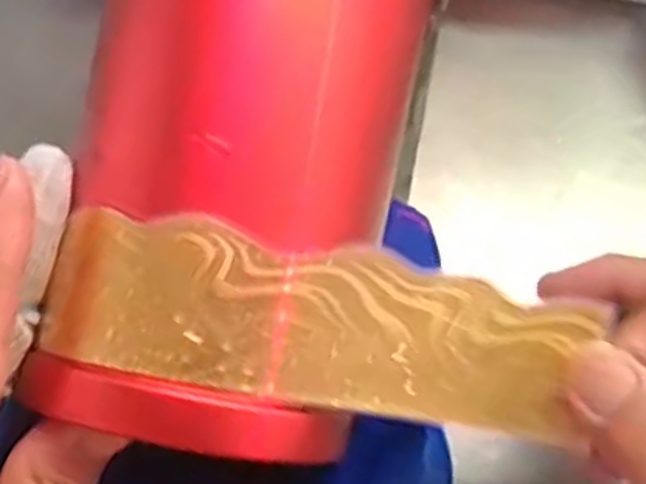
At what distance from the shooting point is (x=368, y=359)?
0.22 m

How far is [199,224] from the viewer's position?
20.8 centimetres

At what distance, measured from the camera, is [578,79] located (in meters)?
0.37

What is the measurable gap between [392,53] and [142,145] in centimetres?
7.4

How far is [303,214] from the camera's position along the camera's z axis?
0.23 meters

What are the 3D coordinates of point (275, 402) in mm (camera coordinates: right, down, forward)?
(-11, 39, 211)

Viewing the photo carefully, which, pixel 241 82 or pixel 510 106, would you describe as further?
pixel 510 106

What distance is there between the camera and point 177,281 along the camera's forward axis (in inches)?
8.09

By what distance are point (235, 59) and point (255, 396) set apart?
86 millimetres

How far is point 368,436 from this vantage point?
0.854ft

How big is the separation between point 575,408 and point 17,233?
0.14 meters

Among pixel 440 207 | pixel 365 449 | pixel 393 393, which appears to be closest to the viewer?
pixel 393 393

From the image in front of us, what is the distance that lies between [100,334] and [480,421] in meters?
0.10

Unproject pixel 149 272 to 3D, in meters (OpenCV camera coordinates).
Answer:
(-0.040, 0.007, 0.207)

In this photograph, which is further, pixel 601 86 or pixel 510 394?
pixel 601 86

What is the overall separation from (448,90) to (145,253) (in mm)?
189

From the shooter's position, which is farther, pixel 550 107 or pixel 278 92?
pixel 550 107

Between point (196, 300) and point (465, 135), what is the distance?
181mm

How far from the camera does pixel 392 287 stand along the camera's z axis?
0.723ft

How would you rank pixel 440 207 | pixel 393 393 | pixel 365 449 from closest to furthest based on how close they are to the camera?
pixel 393 393
pixel 365 449
pixel 440 207

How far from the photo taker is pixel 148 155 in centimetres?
22.5

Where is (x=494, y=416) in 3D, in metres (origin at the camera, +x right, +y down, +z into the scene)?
(0.046, 0.046, 0.232)

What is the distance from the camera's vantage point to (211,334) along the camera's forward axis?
0.677 feet
